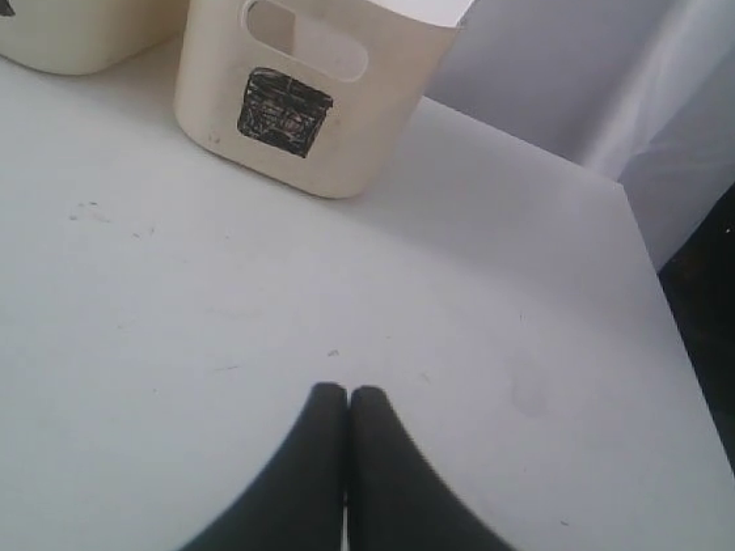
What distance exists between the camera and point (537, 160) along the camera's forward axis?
2.239 ft

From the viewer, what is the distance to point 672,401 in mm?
429

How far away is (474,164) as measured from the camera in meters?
0.618

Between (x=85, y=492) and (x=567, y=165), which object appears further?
(x=567, y=165)

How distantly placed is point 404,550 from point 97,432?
0.759ft

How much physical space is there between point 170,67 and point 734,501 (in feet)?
1.681

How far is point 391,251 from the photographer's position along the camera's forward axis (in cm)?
44.8

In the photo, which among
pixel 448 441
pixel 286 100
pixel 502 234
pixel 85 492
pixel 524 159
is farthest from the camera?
pixel 524 159

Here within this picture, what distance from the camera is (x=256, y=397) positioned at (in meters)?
0.308

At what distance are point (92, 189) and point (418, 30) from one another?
0.214 meters

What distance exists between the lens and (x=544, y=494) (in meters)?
0.328

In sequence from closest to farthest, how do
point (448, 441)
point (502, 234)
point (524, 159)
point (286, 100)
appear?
1. point (448, 441)
2. point (286, 100)
3. point (502, 234)
4. point (524, 159)

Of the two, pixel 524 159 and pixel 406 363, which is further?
pixel 524 159

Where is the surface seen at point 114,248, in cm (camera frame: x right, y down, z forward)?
(-13.8, -1.5, 35.1)

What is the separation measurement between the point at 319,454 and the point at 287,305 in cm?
27.9

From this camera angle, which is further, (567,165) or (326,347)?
(567,165)

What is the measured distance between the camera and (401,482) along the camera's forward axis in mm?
82

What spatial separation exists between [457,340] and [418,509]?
0.326 meters

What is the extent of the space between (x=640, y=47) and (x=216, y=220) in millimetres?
528

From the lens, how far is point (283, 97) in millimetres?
409

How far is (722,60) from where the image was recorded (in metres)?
0.686

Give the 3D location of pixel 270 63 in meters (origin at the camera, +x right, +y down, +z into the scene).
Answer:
(-0.060, -0.131, 0.395)

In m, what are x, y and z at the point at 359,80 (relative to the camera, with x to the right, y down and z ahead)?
(-0.005, -0.118, 0.387)
